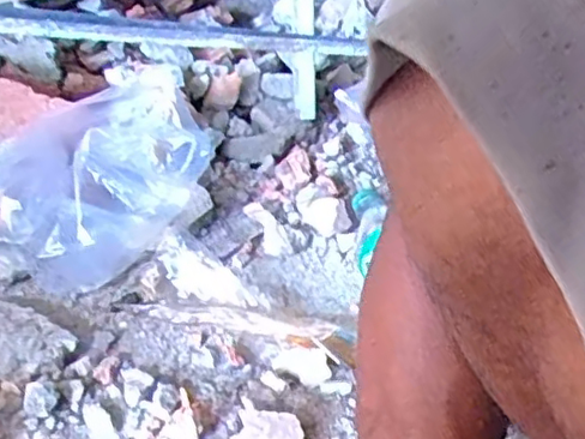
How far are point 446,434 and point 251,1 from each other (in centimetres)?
101.6

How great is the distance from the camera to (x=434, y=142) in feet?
0.549

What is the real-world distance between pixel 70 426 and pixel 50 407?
0.020 metres

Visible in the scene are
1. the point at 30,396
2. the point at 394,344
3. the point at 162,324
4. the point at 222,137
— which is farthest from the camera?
the point at 222,137

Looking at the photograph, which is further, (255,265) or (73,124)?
(255,265)

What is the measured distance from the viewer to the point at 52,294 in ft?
2.159

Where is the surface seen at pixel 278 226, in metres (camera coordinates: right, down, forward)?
(-0.015, 0.007, 0.806)

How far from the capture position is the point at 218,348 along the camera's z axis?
0.650 meters

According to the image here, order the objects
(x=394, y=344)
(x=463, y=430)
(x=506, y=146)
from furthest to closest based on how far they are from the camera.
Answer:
(x=394, y=344) → (x=463, y=430) → (x=506, y=146)

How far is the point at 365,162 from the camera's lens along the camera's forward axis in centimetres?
96.7

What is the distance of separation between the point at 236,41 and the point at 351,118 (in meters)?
0.431

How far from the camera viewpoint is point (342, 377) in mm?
639

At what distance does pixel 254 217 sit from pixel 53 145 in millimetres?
229

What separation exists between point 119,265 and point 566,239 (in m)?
0.600

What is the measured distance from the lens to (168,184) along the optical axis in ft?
2.320

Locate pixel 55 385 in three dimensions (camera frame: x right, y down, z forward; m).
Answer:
(-0.181, 0.127, 0.578)

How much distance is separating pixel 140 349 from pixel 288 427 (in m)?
0.147

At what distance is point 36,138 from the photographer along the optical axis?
2.224 ft

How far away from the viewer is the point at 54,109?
700mm

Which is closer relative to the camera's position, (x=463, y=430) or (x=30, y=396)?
(x=463, y=430)

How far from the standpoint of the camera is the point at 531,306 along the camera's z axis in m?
0.186

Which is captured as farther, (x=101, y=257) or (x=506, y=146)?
(x=101, y=257)

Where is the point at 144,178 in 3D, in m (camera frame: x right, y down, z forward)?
(-0.133, -0.037, 0.681)
